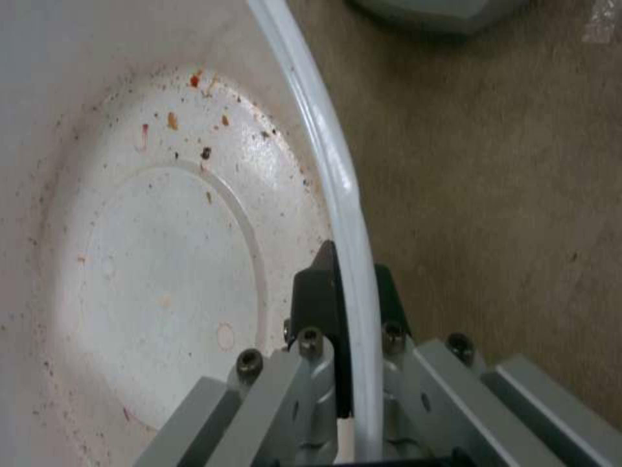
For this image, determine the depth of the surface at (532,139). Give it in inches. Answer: 23.8in.
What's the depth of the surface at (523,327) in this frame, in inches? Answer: 24.2in.
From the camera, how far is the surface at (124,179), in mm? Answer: 196mm.
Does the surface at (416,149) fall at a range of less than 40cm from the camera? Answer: No.
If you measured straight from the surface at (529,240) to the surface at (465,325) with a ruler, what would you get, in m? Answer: 0.176m.
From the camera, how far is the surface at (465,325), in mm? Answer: 659mm.
